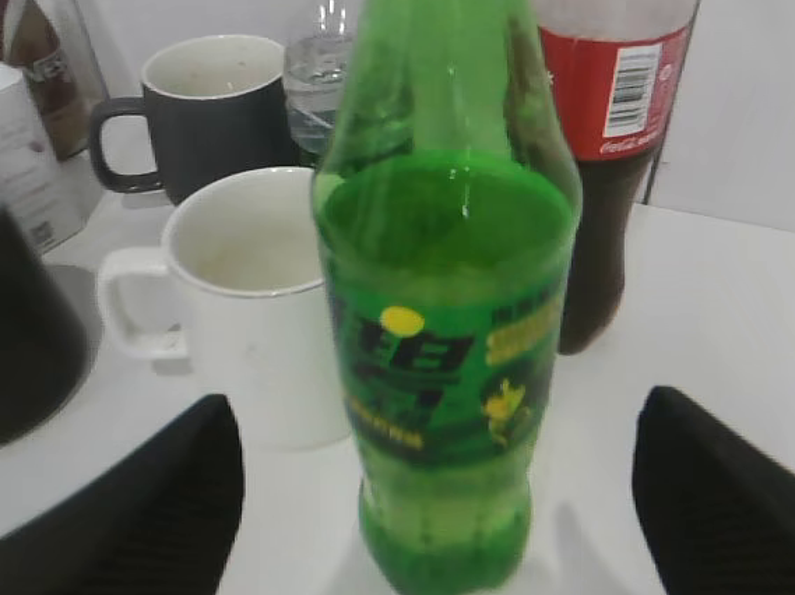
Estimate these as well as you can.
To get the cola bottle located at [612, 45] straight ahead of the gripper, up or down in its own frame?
The gripper should go up.
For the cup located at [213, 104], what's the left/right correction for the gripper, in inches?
About 4.5 in left, I think.
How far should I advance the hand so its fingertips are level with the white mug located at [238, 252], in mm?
The white mug located at [238, 252]: 189 mm.
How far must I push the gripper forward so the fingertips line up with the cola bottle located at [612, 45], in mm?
Roughly 154 mm ahead of the tips.
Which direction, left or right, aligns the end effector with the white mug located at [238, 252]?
Left!
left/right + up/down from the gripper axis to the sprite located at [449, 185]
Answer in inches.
The alignment correction needed for the sprite located at [449, 185] in the gripper's own frame is 0.1 in right and 1.5 in up.
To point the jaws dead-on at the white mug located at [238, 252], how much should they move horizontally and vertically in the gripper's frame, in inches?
Move the gripper 3.4 in left and 1.3 in down.
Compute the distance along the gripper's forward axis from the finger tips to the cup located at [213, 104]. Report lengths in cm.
Around 27.1 cm forward.
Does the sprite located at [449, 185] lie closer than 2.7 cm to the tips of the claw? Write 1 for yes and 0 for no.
0
